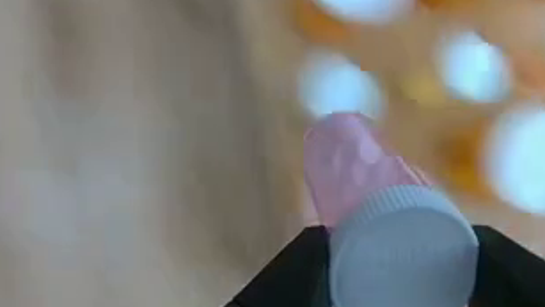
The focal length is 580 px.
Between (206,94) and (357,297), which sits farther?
(206,94)

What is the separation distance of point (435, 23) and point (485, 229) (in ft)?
0.72

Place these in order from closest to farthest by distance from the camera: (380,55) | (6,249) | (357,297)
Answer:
1. (357,297)
2. (380,55)
3. (6,249)

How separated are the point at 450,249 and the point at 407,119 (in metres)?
0.21

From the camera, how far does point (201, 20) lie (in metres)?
0.33

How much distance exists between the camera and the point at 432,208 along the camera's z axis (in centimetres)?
9.0

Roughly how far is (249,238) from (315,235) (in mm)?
231

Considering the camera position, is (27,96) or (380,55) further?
(27,96)

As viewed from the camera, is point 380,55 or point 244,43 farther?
point 244,43

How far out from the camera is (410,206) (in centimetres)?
9.0

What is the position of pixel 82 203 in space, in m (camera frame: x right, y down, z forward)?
(-0.098, 0.027, 0.321)

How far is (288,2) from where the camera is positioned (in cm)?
28.9

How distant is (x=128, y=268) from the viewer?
321mm

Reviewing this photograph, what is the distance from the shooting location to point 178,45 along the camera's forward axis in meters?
0.33

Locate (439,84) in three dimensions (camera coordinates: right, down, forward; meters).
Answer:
(0.088, -0.037, 0.292)

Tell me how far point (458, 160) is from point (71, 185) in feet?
0.67

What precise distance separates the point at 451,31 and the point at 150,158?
177 mm

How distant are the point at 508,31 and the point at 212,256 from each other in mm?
206

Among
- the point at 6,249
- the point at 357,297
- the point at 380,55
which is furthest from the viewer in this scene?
the point at 6,249

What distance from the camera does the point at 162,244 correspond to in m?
0.32

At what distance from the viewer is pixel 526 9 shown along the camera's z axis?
0.984 ft

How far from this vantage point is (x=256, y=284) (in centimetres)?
7.9

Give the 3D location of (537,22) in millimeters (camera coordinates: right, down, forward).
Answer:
(147, -74, 300)
